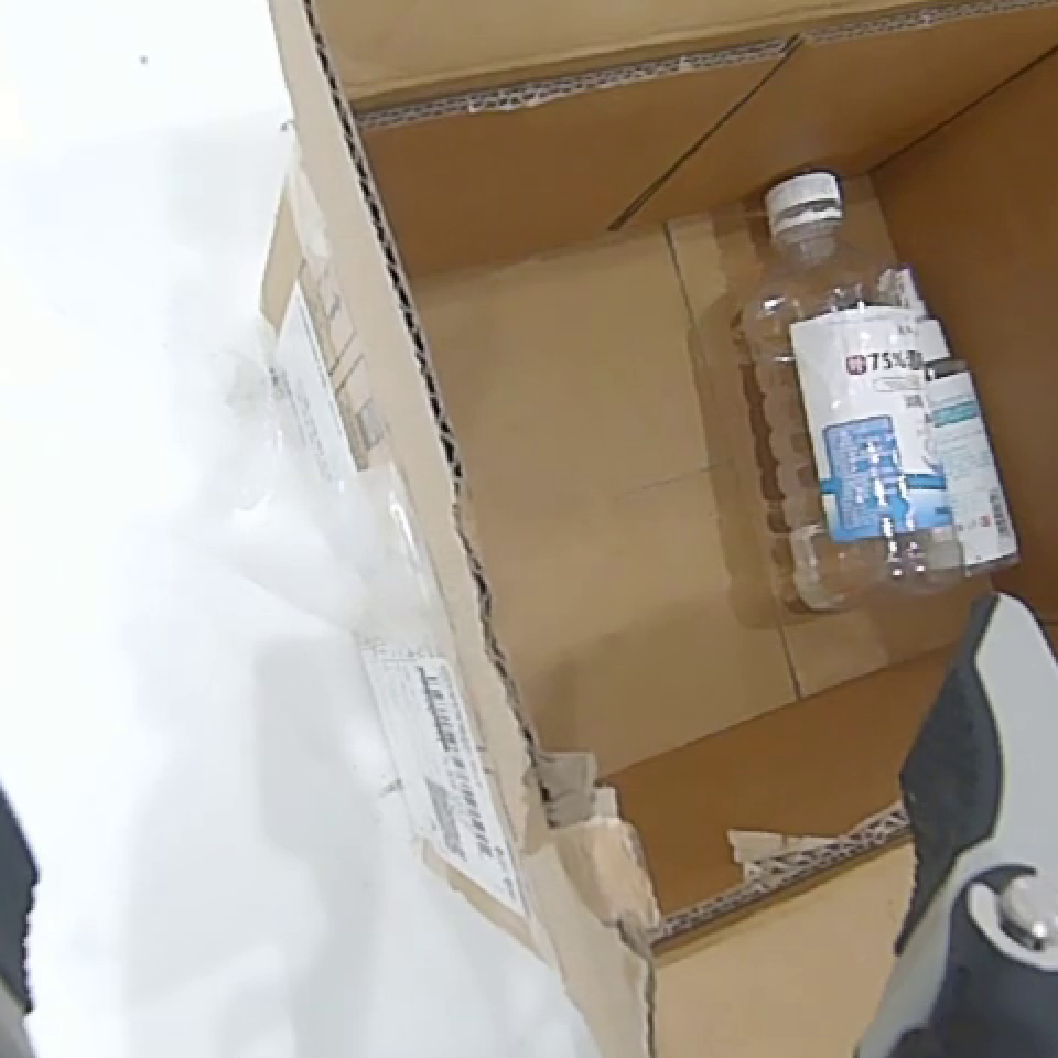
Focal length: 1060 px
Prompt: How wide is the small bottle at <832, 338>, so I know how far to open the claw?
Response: Approx. 6.3 cm.

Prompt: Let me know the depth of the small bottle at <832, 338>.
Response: Approx. 42.0 cm.

